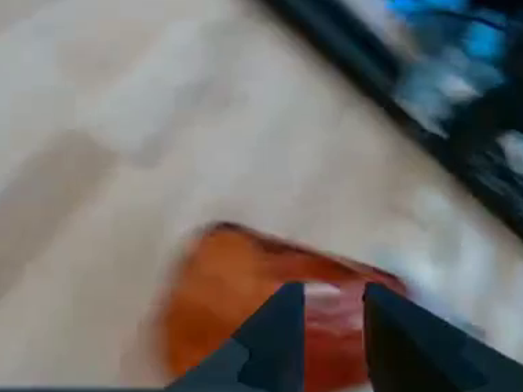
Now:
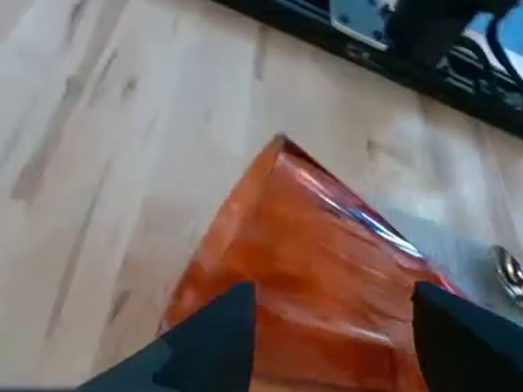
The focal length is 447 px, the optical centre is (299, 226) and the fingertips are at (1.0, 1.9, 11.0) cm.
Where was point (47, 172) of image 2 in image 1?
[161, 154]
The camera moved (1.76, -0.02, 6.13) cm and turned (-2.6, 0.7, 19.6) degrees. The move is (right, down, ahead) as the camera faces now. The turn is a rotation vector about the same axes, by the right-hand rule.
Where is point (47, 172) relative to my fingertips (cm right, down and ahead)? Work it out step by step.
Match in image 1: (161, 154)
Lens distortion: small
Without the rotation = (161, 154) rotated by (2.6, -0.7, -19.6) degrees = (134, 185)
Shift in x = 134 - 47 = 87 px
Pixels from centre = 134 - 299 = -165 px
Depth = (focal length * move right - pixels from centre * move ahead) / shift = (447 * 1.76 - (-165) * 6.13) / 87 = (786.72 - (-1011.45)) / 87 = 1798.17 / 87 = 20.7 cm
Right of the camera = (x - centre x) * depth / focal length = (47 - 299) * 20.7 / 447 = -11.7 cm
Down from the camera = (y - centre y) * depth / focal length = (172 - 226) * 20.7 / 447 = -2.5 cm
From the fingertips = (right, down, depth) - fingertips = (-11.7, -2.5, 20.7) - (1.0, 1.9, 11.0) = (-12.7, -4.4, 9.7) cm
Between the fingers? no
